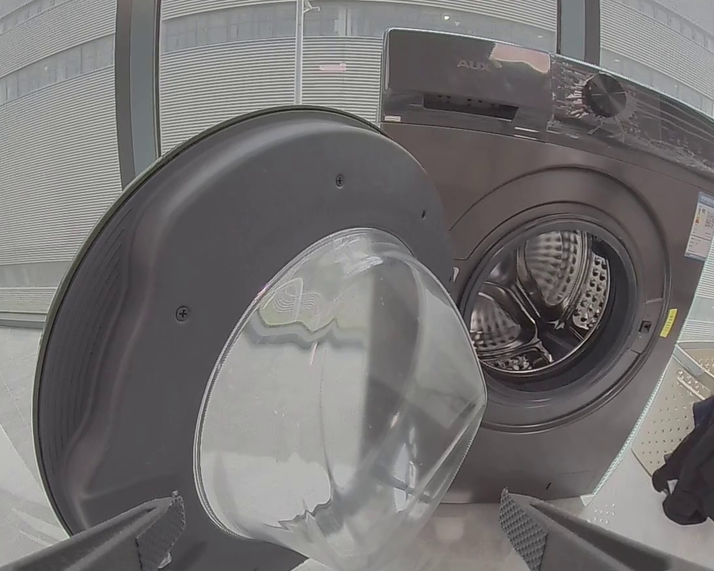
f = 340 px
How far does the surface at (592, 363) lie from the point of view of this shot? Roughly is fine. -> Around 21 in
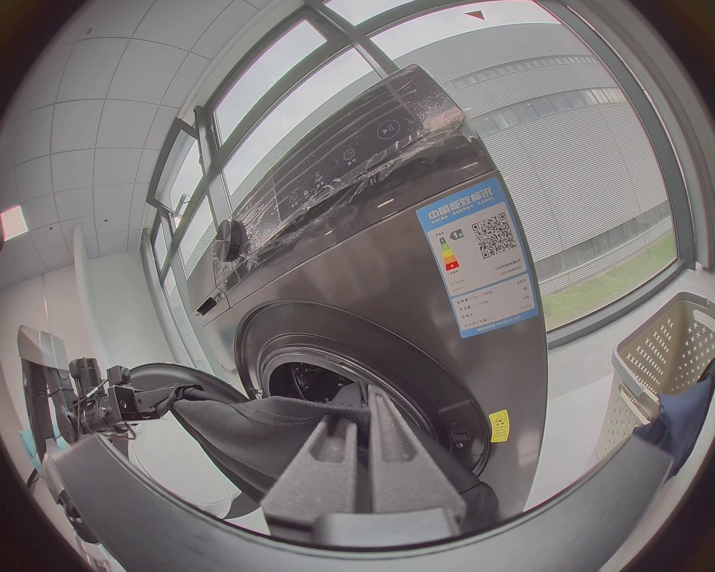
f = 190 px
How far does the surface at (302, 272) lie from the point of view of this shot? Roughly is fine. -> Around 8 in
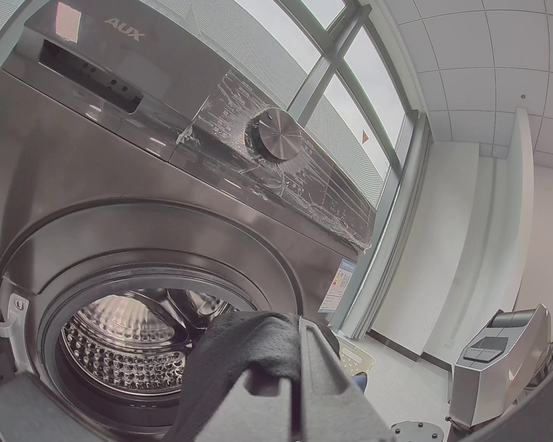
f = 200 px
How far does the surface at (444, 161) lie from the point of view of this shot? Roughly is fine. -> Around 78 in
